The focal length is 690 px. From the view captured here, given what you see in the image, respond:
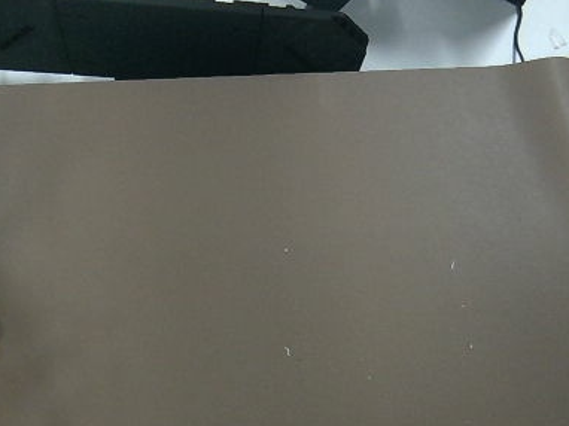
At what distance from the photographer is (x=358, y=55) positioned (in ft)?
2.226

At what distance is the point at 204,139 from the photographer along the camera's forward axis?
2.038 ft

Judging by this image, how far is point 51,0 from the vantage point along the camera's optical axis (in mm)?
607

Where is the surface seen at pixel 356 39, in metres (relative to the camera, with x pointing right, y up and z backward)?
(0.068, 0.164, -0.660)

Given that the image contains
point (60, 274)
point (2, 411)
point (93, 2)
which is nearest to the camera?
point (2, 411)

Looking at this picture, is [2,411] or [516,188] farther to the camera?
[516,188]

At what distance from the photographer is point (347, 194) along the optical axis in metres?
0.618

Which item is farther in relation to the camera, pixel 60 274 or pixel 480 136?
pixel 480 136

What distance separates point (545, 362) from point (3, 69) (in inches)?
22.79

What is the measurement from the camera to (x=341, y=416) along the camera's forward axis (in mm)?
540

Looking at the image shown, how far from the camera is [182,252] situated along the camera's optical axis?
577 millimetres

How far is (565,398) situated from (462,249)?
147 mm

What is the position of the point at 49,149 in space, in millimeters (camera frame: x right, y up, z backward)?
(-203, 55, -598)

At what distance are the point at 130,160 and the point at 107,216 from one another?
5.6 cm

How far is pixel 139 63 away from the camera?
68.5 centimetres

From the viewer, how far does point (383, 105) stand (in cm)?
66.0

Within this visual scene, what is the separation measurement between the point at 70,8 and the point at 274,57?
19.2 centimetres

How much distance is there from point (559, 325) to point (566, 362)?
32 millimetres

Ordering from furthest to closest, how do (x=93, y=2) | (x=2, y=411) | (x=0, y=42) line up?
(x=0, y=42) → (x=93, y=2) → (x=2, y=411)

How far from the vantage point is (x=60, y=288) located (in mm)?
551

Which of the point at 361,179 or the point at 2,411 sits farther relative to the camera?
the point at 361,179

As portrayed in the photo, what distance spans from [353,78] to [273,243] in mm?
189

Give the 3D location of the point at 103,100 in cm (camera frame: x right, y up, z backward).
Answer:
(-16.3, 10.1, -62.3)
